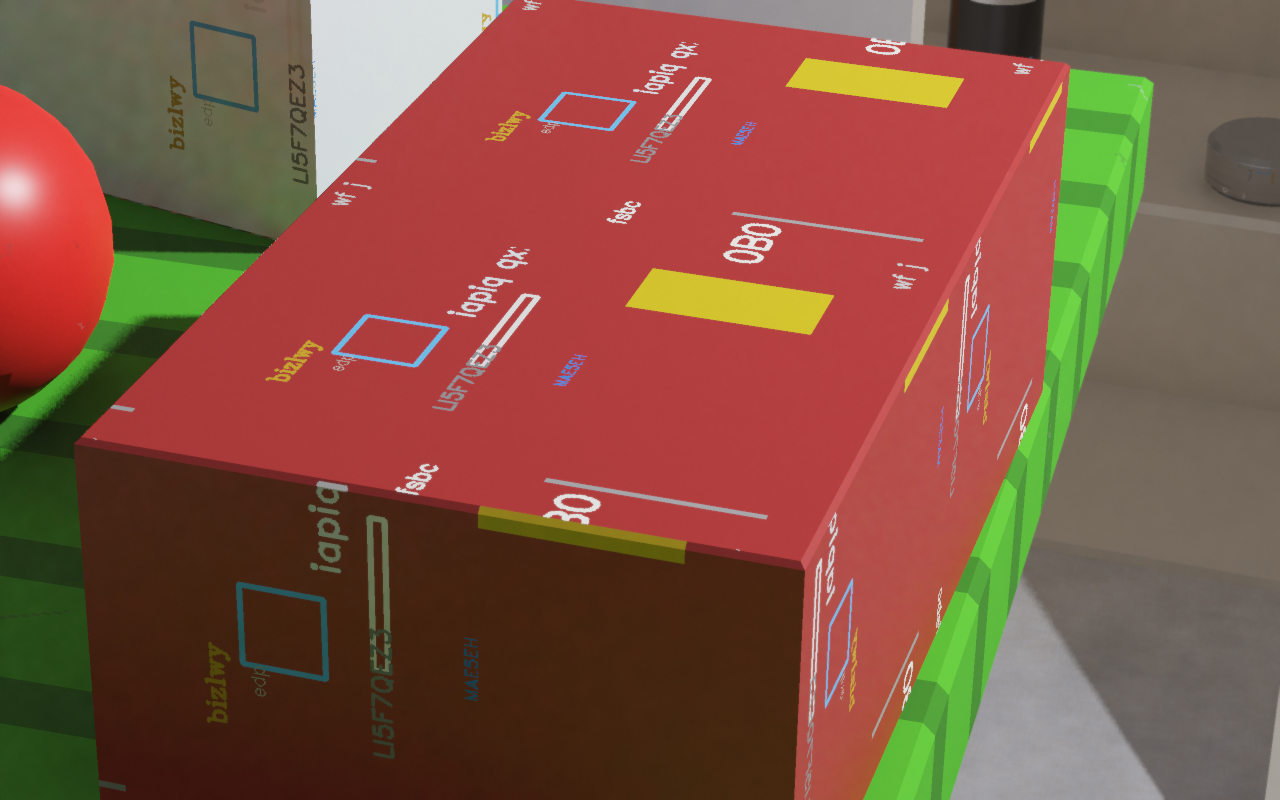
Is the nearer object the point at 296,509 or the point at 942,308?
the point at 296,509

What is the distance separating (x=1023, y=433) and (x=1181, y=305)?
2.020 metres

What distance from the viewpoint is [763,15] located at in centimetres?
211.4

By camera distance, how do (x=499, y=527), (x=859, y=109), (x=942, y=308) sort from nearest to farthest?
(x=499, y=527) → (x=942, y=308) → (x=859, y=109)

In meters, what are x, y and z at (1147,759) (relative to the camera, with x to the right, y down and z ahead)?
(0.338, 0.240, 2.134)

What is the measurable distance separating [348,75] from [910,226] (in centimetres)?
16.7

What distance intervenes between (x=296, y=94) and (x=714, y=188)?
0.454 ft

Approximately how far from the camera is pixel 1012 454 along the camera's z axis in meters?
0.549

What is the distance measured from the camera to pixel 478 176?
49.7cm

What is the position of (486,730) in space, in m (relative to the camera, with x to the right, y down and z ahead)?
(-0.020, 0.043, 0.421)

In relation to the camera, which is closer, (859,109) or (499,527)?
(499,527)

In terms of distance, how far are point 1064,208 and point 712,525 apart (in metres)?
0.260

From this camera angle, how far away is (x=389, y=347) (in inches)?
17.52

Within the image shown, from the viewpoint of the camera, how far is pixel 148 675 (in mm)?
434

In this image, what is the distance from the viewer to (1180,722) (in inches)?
85.61

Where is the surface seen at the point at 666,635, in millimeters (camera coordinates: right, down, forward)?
(3, 30, 405)

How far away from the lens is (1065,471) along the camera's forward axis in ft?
8.086

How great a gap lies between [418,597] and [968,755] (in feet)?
5.745

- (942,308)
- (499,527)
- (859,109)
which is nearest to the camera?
(499,527)

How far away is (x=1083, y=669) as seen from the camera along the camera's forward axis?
7.321 feet

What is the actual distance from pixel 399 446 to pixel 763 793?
6.5 cm

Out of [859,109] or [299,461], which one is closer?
[299,461]

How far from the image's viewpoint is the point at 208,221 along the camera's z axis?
632 mm
